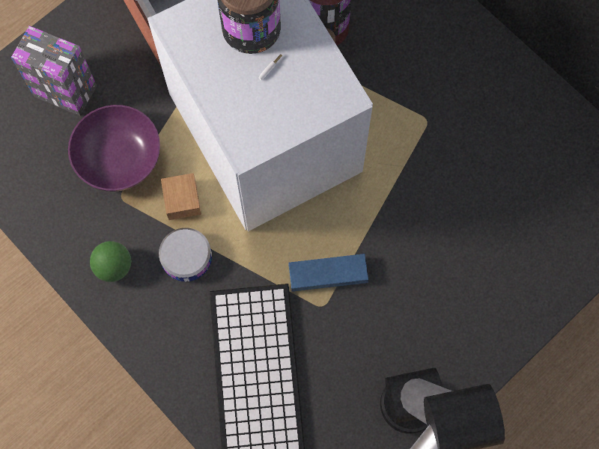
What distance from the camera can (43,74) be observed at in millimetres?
1717

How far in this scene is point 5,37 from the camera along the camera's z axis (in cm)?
264.5

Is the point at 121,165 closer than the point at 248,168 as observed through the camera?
No

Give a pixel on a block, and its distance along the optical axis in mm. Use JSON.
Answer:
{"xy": [328, 272], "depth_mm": 1731}

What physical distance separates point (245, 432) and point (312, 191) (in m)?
0.409

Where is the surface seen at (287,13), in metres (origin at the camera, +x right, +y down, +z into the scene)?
(-0.017, -0.319, 1.593)

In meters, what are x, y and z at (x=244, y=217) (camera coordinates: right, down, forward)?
(-0.089, -0.012, 1.712)

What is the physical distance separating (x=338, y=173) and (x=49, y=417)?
1.016 meters

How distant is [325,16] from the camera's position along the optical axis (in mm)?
1765

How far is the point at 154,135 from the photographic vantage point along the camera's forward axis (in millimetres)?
1792

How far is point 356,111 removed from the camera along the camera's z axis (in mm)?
1545

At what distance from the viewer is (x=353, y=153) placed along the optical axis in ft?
5.548

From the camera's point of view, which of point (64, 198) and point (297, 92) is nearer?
point (297, 92)

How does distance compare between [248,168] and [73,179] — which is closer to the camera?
[248,168]

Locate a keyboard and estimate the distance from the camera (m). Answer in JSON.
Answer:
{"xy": [256, 368], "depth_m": 1.693}

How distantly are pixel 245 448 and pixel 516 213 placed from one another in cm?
59.7

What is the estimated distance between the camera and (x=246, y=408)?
167.4 centimetres

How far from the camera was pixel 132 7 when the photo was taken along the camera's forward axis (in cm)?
182.3

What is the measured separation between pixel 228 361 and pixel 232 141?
1.239 feet
